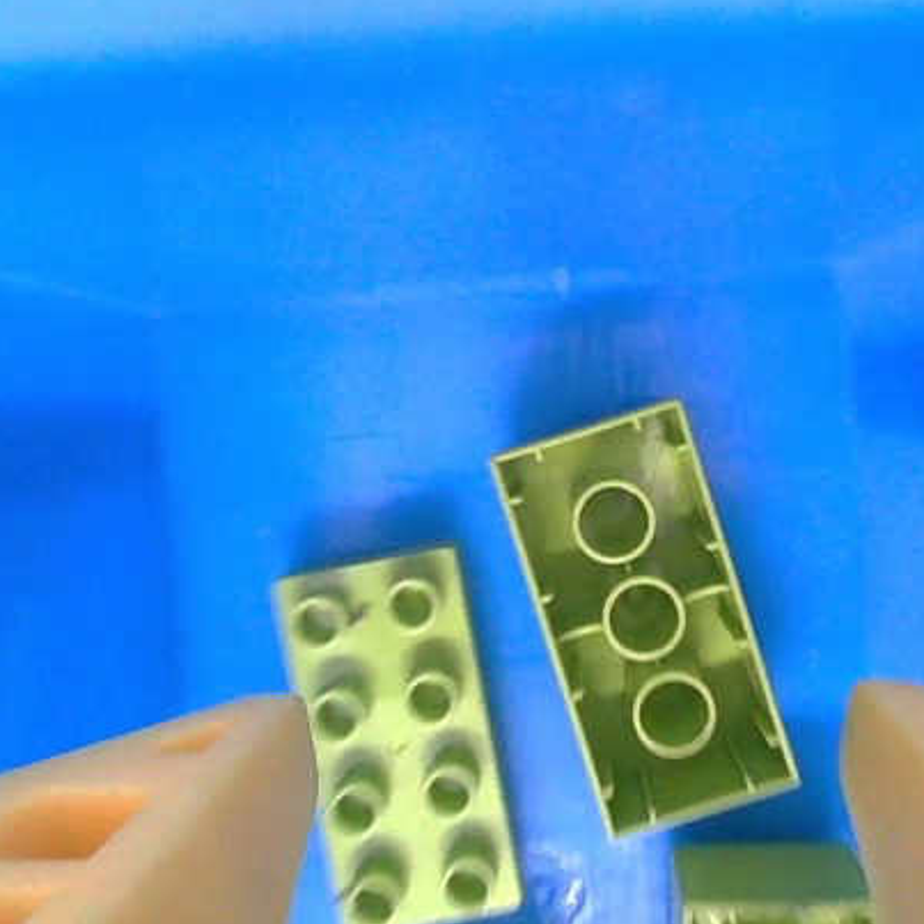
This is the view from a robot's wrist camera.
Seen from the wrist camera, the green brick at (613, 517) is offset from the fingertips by 7 millimetres to the right.
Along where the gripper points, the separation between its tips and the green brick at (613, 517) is 54 millimetres.
